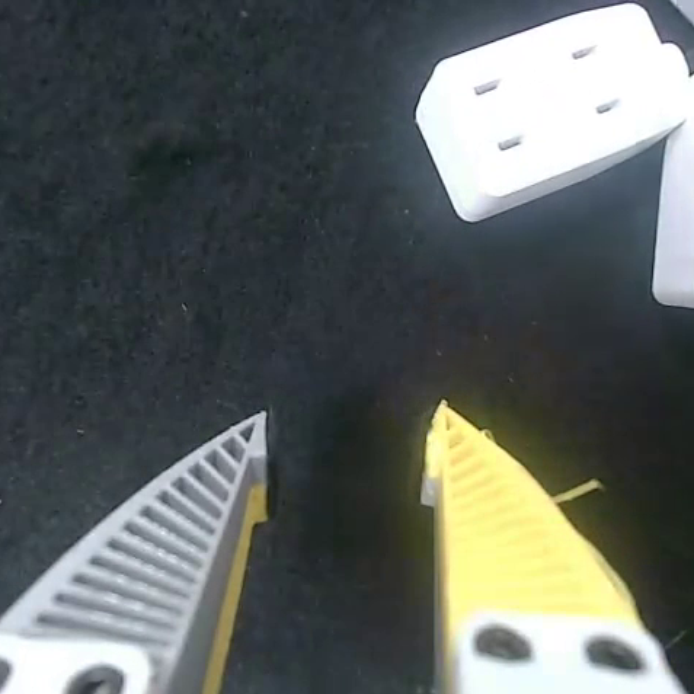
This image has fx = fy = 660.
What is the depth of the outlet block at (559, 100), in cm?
12.8
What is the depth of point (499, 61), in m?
0.128
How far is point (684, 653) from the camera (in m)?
0.140
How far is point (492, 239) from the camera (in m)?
0.146
